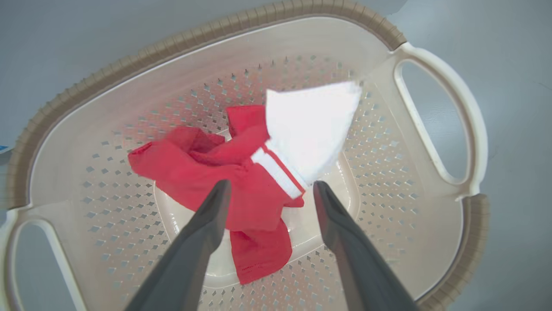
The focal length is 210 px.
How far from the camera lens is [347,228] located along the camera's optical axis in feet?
0.23

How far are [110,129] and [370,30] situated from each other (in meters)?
0.20

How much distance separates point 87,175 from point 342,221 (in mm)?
207

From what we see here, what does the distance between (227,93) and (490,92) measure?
0.40m

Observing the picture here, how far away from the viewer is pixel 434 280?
13.1 cm

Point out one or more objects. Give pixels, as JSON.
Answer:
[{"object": "clothes", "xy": [246, 181]}]

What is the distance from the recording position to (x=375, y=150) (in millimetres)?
183

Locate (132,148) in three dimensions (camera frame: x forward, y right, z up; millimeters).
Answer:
(192, -131, 4)

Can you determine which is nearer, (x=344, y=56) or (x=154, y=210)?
(x=344, y=56)

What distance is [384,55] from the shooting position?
0.14 meters

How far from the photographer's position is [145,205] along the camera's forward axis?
0.24 meters

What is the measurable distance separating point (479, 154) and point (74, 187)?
0.28 meters

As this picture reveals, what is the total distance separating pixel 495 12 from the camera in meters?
0.34

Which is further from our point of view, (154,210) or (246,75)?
(154,210)

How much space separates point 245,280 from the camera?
0.766 ft

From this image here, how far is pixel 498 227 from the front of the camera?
0.28 metres

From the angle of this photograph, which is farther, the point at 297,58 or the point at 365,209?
the point at 365,209

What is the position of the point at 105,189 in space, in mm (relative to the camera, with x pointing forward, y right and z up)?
(193, -158, -35)
